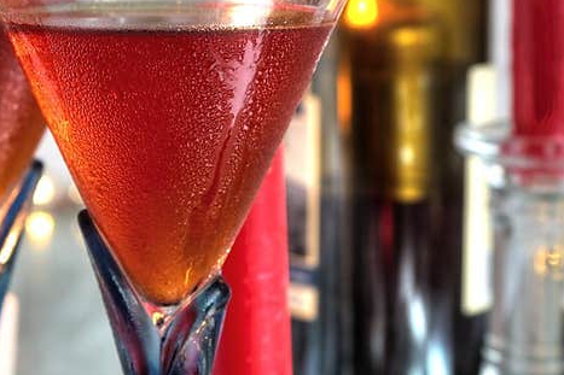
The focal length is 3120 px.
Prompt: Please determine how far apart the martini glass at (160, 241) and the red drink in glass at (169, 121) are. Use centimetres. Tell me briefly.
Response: Looks like 3.5 centimeters.

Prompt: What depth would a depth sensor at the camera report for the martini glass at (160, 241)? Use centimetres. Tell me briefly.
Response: Maybe 74.0 centimeters.

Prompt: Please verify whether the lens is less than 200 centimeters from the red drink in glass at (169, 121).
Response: yep

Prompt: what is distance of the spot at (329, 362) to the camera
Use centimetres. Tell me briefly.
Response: 104.2 centimeters.

